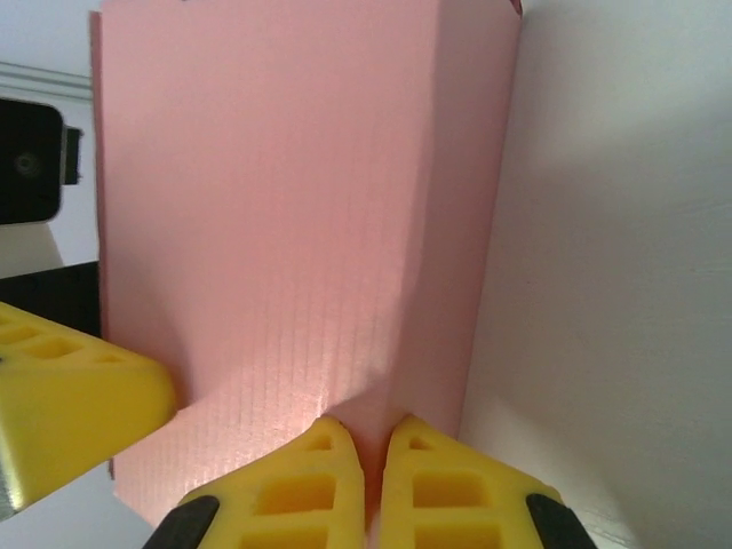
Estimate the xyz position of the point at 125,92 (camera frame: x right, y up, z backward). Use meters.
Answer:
(-0.067, 0.050, -0.122)

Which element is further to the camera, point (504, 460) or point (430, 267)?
point (504, 460)

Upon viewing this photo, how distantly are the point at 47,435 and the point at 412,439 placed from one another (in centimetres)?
8.7

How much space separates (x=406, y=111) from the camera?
77mm

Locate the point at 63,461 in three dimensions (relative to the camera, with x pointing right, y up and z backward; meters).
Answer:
(-0.074, -0.046, -0.107)

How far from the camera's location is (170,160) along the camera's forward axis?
0.117 m

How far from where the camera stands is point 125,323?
135 millimetres

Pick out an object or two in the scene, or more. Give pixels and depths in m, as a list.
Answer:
- box (286, 206): 0.095 m

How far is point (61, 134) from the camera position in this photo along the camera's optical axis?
0.171 metres

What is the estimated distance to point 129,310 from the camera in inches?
5.25

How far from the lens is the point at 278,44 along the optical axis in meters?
0.091

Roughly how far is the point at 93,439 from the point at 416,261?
9.3cm

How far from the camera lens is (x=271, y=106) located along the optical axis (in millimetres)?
95

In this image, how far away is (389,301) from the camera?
3.24 inches

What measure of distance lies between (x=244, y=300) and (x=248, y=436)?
0.034 metres

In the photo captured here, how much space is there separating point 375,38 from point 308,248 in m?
0.041
